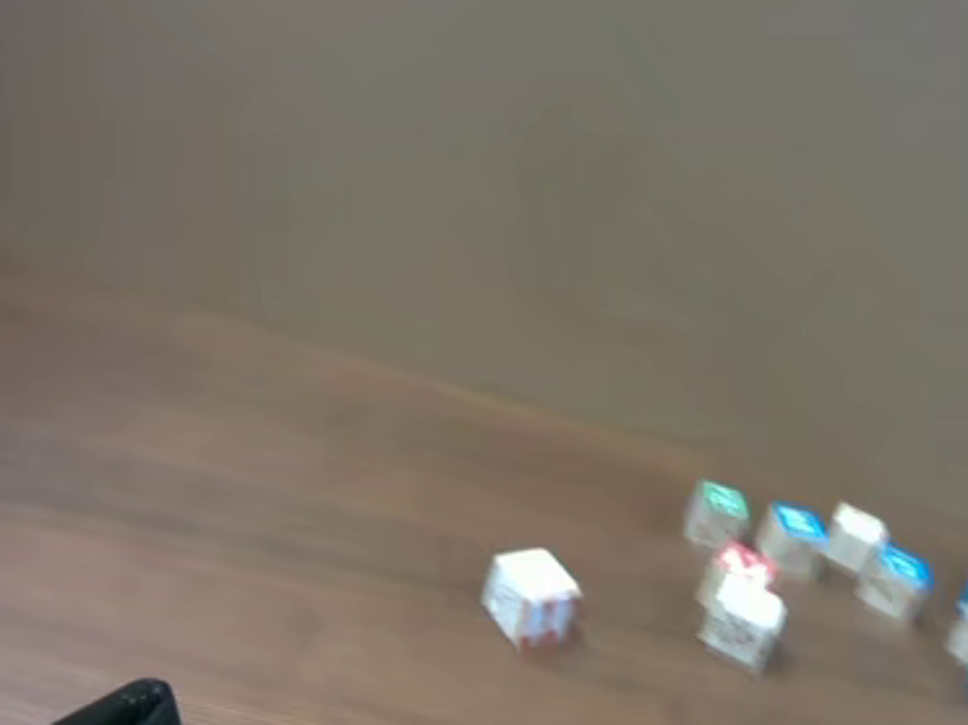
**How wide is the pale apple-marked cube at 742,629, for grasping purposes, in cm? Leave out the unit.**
3.6

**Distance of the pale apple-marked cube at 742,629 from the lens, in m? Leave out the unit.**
0.427

